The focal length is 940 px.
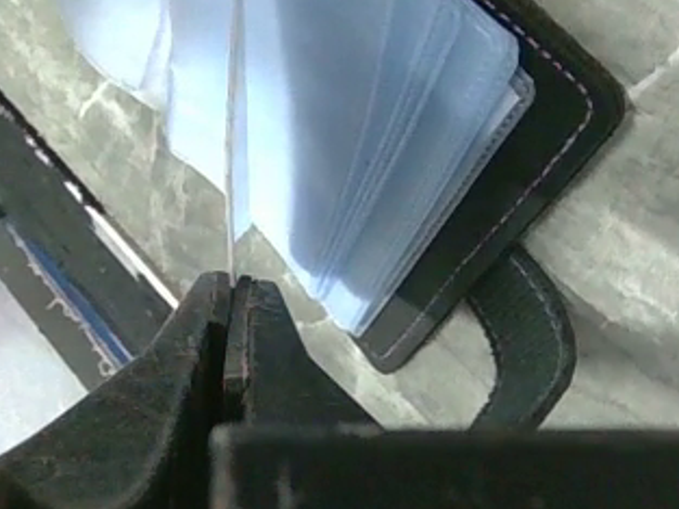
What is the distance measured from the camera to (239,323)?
0.118 m

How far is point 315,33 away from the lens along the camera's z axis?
0.170 metres

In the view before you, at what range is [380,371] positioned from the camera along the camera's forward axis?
8.82 inches

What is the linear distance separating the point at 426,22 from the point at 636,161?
1.55 inches

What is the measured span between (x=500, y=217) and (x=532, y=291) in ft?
0.053

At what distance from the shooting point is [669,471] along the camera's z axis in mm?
34

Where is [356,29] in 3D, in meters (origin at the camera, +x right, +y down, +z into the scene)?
(0.003, -0.040, 0.163)

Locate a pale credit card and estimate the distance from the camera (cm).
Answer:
(233, 131), 19.6 cm

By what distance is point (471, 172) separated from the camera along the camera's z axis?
16.2 centimetres

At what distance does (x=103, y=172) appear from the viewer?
0.305 m

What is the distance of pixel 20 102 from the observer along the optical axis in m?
0.337

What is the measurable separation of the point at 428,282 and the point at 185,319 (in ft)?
0.270

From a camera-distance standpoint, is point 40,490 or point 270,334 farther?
point 270,334

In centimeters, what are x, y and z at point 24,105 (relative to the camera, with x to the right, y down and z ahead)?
(-11.5, -5.4, 33.1)

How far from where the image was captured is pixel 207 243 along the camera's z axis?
269 millimetres

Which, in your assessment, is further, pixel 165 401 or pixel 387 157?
pixel 387 157

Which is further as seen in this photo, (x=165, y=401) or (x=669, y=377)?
(x=669, y=377)
